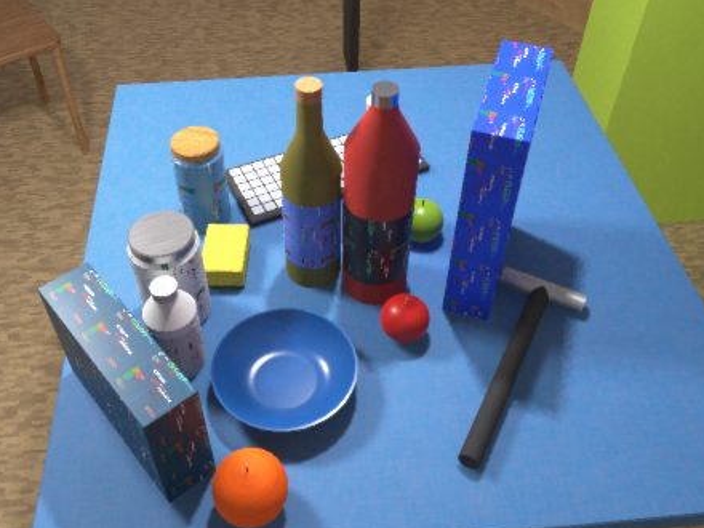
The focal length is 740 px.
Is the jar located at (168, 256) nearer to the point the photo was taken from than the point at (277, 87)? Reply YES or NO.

YES

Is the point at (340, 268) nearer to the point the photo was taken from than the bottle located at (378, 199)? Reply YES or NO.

NO

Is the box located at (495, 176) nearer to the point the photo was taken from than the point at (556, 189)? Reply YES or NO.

YES

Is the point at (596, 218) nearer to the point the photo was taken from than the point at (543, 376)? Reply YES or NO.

NO

